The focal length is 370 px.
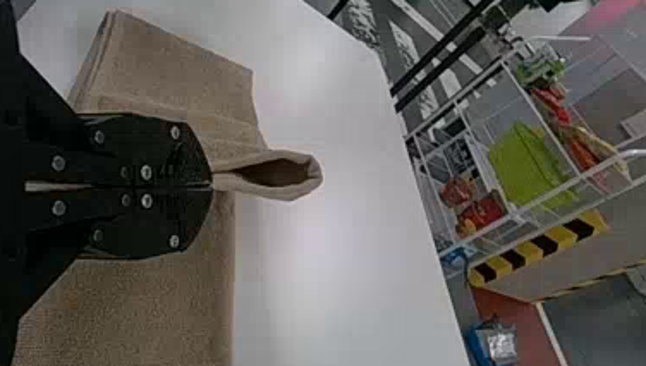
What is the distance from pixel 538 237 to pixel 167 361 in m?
2.140

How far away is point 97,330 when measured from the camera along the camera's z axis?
25.3 cm

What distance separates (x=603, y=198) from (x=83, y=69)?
1.684m

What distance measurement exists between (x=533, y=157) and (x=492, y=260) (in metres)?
0.923

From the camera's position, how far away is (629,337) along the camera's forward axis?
3.542 meters

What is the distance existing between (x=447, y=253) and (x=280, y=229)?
1361 millimetres

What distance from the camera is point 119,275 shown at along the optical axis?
28.0 cm

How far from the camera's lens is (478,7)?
76.24 inches

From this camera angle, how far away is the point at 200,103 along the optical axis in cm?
43.2

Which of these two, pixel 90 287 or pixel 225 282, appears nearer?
pixel 90 287

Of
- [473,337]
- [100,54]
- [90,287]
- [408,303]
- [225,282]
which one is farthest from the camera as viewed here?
[473,337]

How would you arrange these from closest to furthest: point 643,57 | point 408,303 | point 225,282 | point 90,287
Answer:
point 90,287
point 225,282
point 408,303
point 643,57

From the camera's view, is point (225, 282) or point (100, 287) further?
point (225, 282)

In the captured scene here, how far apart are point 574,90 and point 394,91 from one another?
1.011 meters

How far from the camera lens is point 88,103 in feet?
1.113

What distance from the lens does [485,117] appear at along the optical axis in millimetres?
2063

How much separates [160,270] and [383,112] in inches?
23.47

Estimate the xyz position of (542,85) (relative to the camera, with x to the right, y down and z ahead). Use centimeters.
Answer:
(98.6, -44.1, 163.1)

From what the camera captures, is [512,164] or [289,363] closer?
[289,363]

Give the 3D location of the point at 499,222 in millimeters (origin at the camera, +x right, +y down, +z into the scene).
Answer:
(700, 157, 1450)

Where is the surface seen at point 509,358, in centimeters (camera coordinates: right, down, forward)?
(95.1, 89.4, 184.9)

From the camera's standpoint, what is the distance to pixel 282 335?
353 mm

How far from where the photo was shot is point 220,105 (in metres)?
0.453
